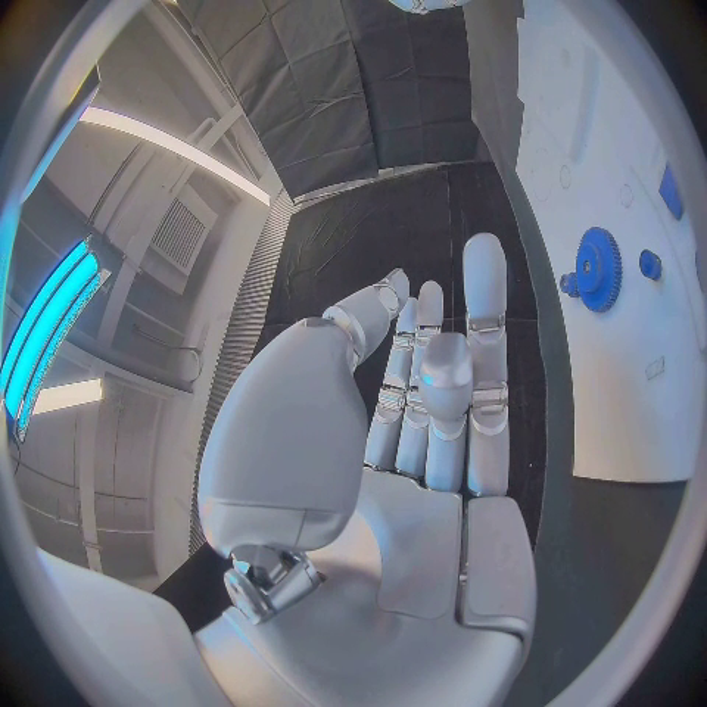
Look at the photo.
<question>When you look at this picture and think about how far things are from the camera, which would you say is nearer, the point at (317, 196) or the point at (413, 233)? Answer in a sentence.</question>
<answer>Of the point at (317, 196) and the point at (413, 233), the shallower in depth is the point at (413, 233).</answer>
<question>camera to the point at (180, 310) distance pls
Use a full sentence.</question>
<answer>The distance from the camera to the point at (180, 310) comes out to 145.5 centimetres.</answer>
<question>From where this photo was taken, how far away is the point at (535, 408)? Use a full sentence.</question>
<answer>The distance from the camera to the point at (535, 408) comes out to 53.6 centimetres.</answer>
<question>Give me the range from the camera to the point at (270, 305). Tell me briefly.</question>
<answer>The camera depth at the point at (270, 305) is 108.2 centimetres.</answer>
